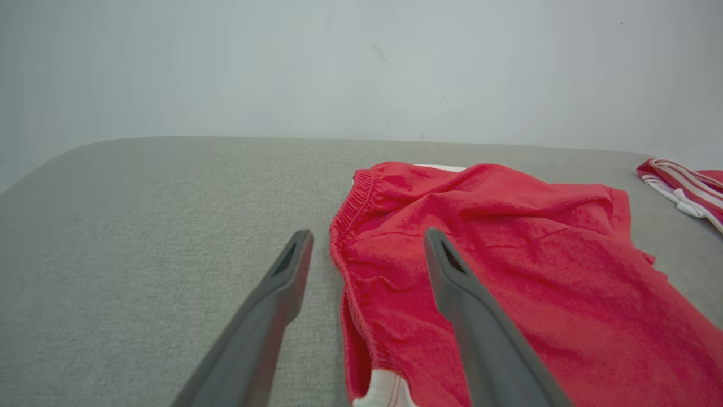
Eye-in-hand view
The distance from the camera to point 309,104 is 61 centimetres.
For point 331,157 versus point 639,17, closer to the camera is point 331,157.
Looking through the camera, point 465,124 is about 68 centimetres away.
